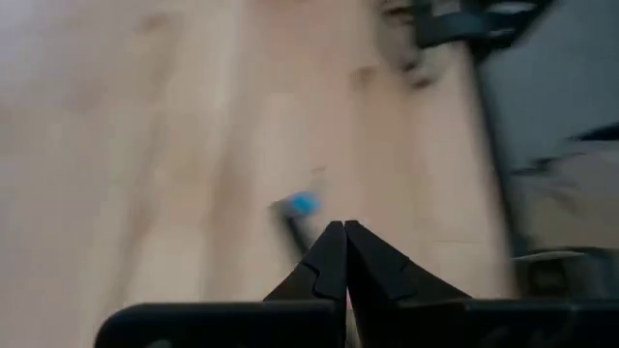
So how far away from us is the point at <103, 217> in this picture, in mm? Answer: approximately 184 mm
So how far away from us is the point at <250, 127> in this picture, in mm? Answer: approximately 215 mm
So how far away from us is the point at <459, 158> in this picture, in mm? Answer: approximately 215 mm
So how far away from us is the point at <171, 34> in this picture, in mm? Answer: approximately 245 mm
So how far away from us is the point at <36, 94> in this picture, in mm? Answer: approximately 215 mm
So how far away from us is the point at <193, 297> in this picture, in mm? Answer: approximately 169 mm
